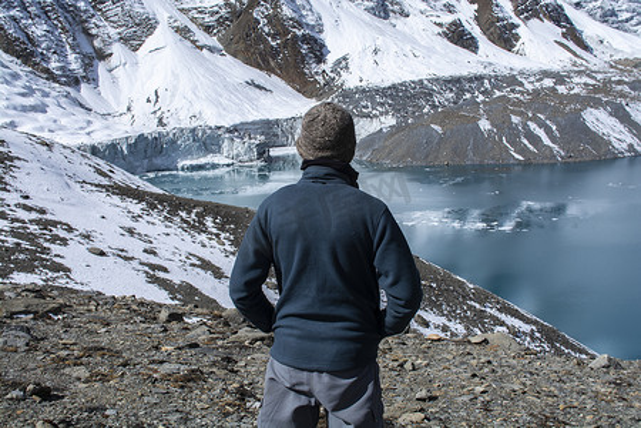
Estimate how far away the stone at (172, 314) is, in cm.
630.1
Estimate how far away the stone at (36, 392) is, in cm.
339.8
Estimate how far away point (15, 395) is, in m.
3.33
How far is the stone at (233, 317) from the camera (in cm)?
669.1
